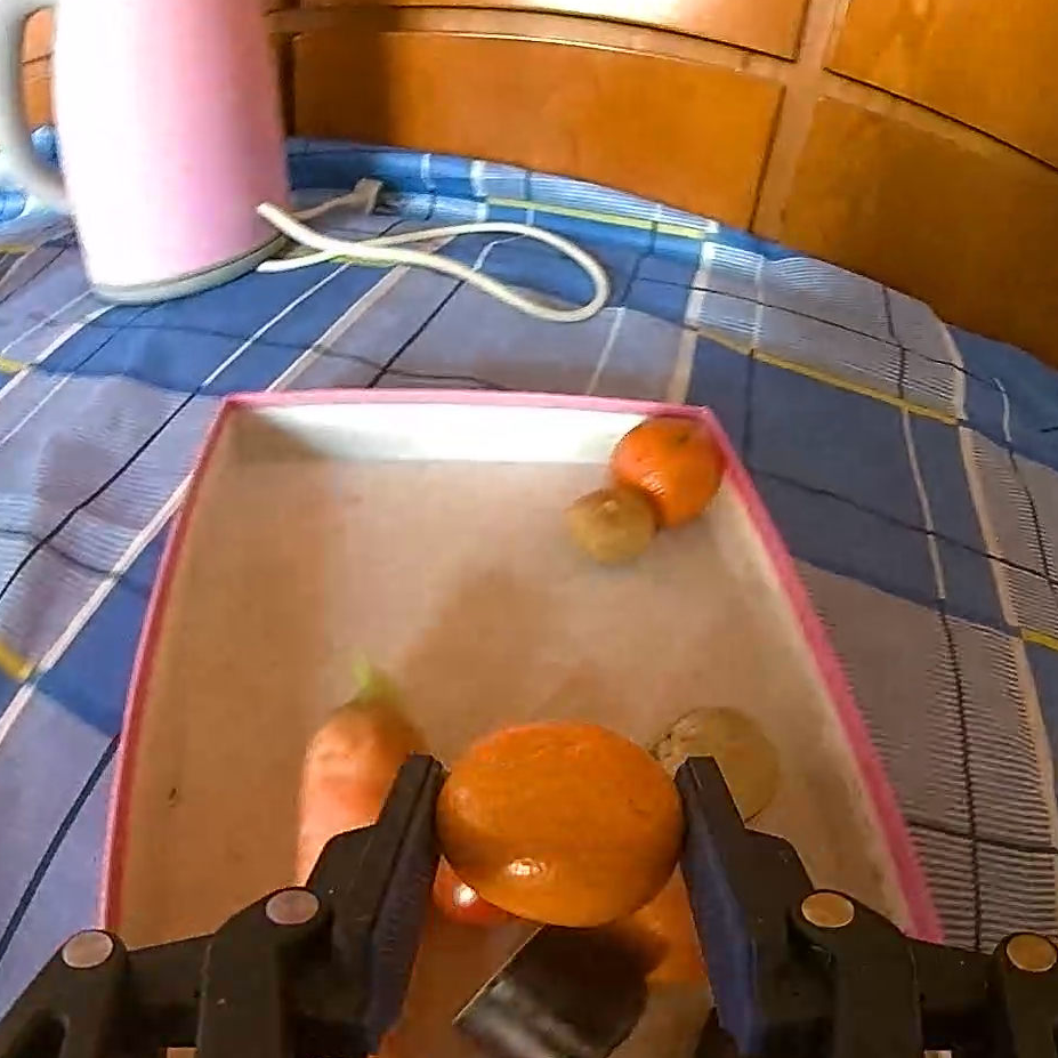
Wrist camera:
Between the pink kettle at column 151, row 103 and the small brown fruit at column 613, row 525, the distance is 338 millimeters.
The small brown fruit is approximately 28 millimeters in width.
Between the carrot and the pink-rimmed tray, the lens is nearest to the carrot.
